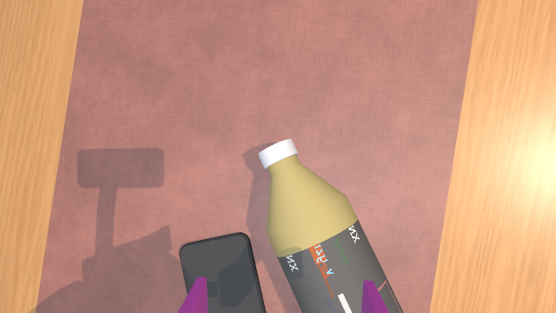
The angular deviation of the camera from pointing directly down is 12 degrees.
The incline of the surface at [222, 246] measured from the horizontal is 0 degrees.
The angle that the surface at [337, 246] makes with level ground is 27 degrees.
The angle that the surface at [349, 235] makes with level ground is 49 degrees.
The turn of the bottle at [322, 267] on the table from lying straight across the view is 64 degrees.
